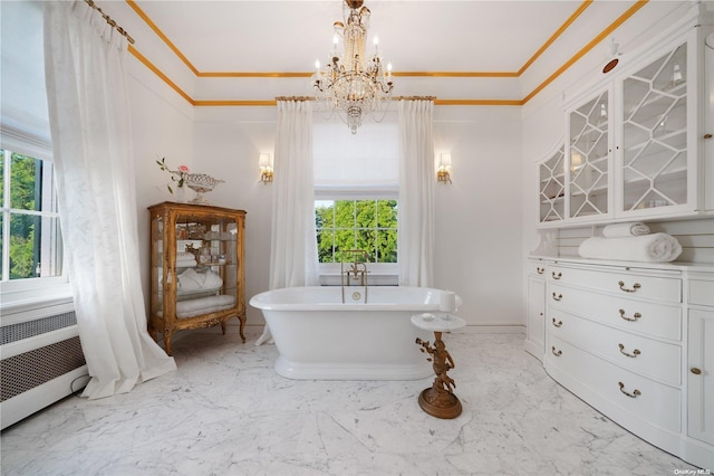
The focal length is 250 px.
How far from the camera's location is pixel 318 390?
171 centimetres

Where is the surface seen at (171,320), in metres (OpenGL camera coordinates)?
(-1.51, -0.67, -1.99)

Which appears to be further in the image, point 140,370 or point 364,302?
point 364,302

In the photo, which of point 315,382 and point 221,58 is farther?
point 221,58

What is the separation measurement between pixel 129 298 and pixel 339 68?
217 cm

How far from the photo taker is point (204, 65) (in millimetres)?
2551

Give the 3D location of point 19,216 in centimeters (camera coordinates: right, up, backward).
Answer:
(-206, 13, -150)

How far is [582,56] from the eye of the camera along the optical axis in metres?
2.06

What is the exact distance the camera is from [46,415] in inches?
56.1

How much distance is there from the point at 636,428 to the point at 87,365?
3314 mm

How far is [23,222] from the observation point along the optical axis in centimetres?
151

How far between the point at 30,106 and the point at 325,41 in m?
2.10

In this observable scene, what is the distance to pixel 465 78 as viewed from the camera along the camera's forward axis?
2693mm

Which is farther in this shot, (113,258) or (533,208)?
(533,208)

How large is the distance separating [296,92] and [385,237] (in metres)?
1.90

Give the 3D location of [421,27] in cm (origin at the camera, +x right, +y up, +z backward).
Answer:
(54, 178, -207)

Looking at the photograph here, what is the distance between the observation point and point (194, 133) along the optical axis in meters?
2.80

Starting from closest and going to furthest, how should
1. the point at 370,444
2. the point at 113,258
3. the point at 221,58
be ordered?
the point at 370,444 < the point at 113,258 < the point at 221,58

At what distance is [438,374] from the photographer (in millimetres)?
1522

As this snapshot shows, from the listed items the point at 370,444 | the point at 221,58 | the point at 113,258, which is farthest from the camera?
the point at 221,58

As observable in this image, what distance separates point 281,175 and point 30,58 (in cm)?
166

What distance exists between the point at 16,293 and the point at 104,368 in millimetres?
658

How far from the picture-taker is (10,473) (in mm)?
1081
